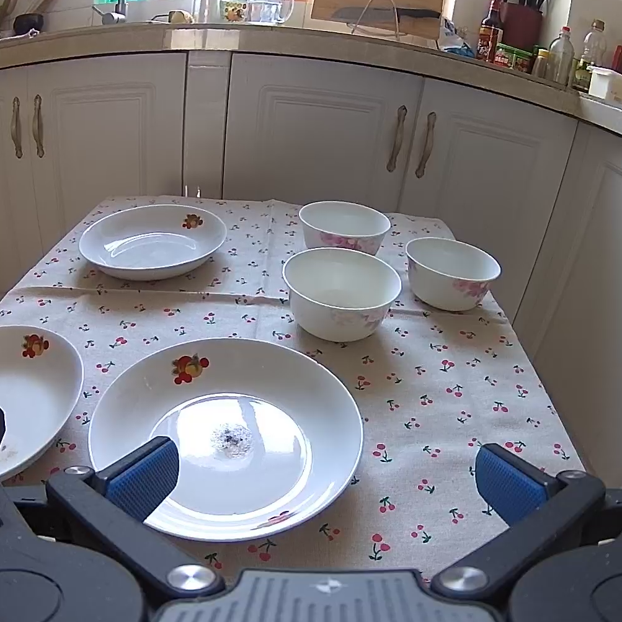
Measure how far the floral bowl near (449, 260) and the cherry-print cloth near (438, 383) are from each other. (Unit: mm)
It's about 196 mm.

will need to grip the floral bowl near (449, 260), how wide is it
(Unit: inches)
I'd estimate 3.6 in.

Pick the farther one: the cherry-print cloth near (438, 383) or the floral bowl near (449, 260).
My answer is the floral bowl.

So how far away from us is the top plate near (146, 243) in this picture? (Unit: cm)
55.2 cm or so.

